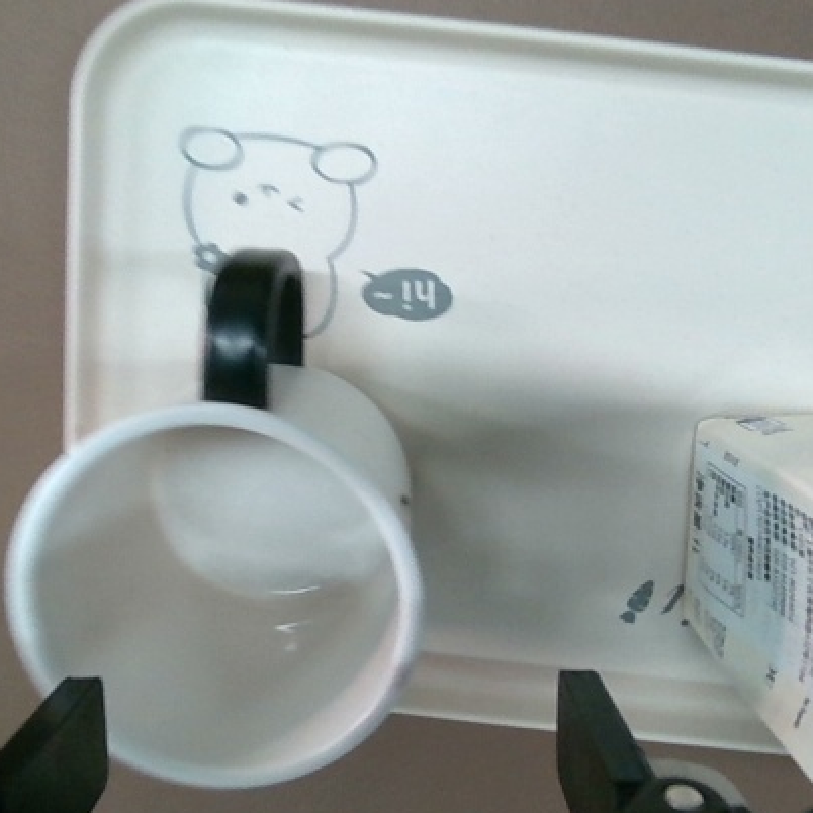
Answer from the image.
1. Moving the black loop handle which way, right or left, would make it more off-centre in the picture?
left
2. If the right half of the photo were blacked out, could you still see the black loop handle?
yes
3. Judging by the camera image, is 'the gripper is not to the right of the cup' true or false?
false
